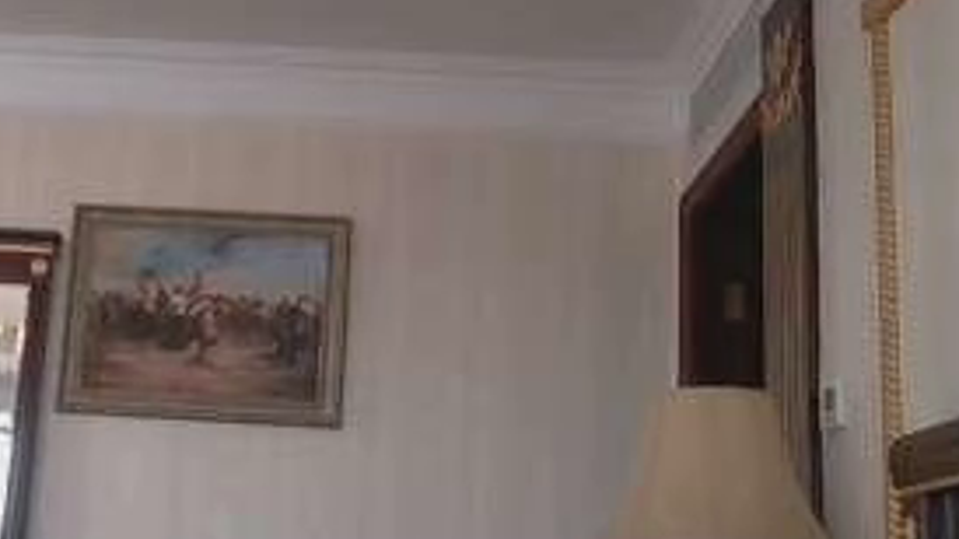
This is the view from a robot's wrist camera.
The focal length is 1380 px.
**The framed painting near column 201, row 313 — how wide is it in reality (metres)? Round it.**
0.78 m

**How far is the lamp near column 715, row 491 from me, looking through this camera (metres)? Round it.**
2.36 m

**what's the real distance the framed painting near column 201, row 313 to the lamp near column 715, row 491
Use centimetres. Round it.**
184 cm

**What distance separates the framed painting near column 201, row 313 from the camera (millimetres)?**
3873 mm

